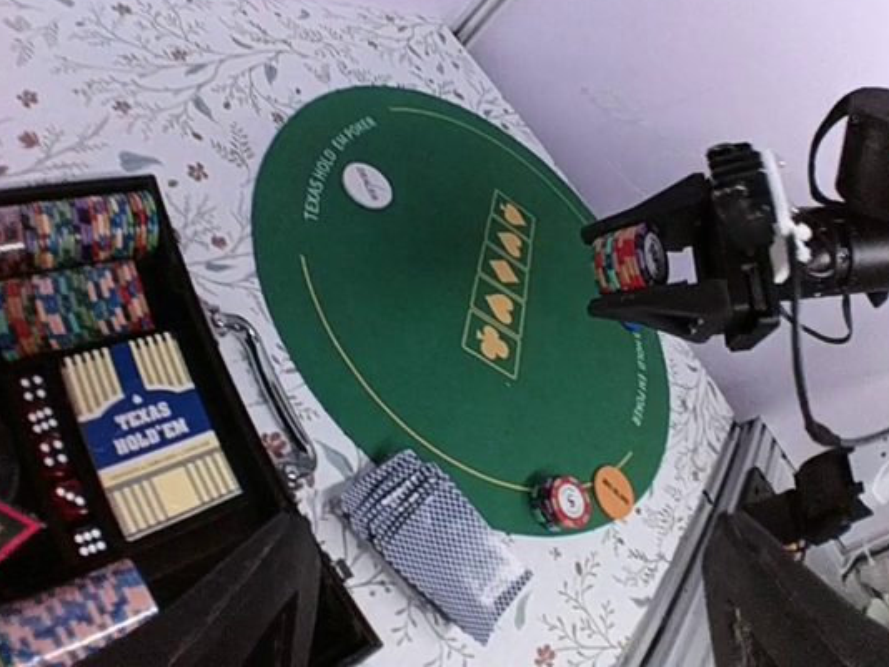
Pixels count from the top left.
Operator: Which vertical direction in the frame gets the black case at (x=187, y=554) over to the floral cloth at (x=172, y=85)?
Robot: up
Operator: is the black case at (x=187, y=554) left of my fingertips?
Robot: Yes.
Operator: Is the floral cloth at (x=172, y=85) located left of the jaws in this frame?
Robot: Yes.
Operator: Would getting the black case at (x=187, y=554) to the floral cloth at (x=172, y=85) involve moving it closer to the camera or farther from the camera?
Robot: farther
